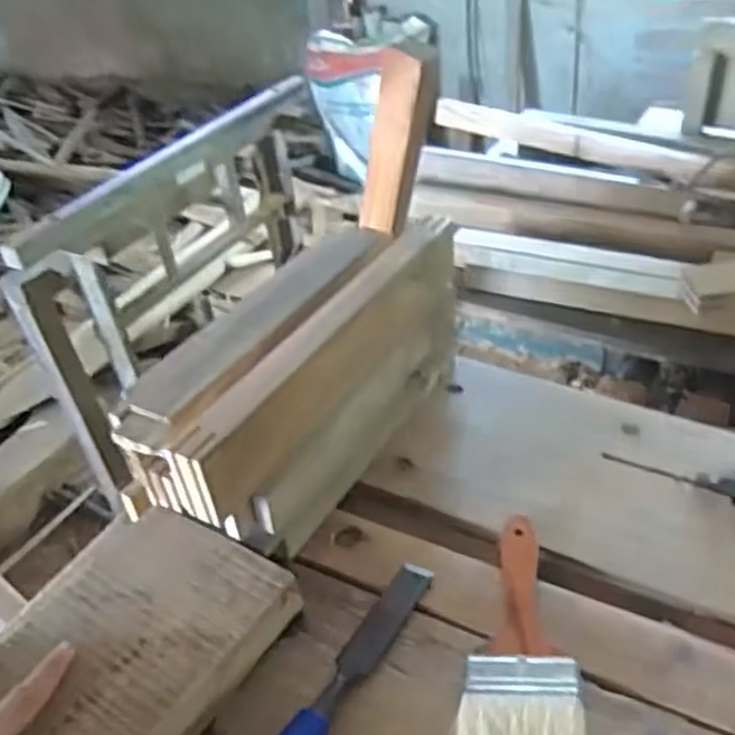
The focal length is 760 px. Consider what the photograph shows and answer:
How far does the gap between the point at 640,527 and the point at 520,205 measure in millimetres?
668

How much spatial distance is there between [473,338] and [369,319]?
1.331ft

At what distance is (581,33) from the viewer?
2300 mm

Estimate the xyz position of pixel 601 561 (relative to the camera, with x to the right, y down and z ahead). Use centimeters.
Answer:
(17.5, 14.5, 54.3)

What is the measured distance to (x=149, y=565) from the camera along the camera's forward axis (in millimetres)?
530

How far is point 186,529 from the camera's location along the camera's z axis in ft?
1.775

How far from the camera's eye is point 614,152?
1.175 meters

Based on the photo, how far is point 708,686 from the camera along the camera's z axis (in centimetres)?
45.4

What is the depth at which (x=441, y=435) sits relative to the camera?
26.51 inches

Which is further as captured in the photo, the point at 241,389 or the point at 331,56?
the point at 331,56

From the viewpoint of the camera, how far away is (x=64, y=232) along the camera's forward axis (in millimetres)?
1330

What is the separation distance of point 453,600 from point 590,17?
2195 millimetres

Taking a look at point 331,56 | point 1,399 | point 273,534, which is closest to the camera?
point 273,534

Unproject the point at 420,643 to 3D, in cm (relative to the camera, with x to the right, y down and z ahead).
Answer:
(3.6, 18.9, 50.6)

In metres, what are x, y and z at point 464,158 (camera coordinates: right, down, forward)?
(0.154, -0.320, 1.191)

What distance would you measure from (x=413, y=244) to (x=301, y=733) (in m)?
0.387

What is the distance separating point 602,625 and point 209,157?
4.302ft

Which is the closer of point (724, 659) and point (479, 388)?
point (724, 659)

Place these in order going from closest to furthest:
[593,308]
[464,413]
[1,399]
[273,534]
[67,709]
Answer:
[67,709]
[273,534]
[464,413]
[593,308]
[1,399]

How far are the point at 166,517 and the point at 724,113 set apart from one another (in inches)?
41.96

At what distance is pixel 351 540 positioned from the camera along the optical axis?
0.589m

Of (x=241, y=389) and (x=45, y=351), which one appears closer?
(x=241, y=389)

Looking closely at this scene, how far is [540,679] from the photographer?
1.509 feet
